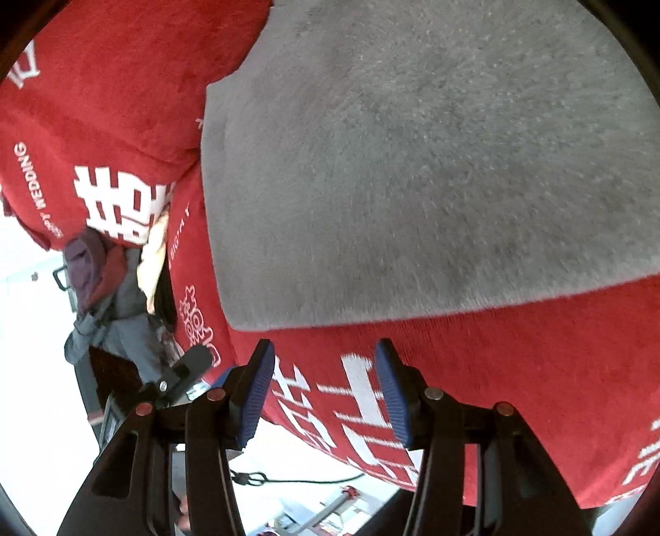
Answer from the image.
The range from the camera to the spot at (121, 247) is 0.604 m.
The range from the camera to the spot at (356, 226) is 0.123 m.
The camera depth at the spot at (305, 143) is 0.136 m.
In this image, the depth of the spot at (154, 240) is roughly 0.560 m.
Of the spot at (135, 173) and the spot at (315, 191), the one in front from the camera's view is the spot at (315, 191).
The z-distance from the camera to the spot at (313, 376) is 0.192 m.
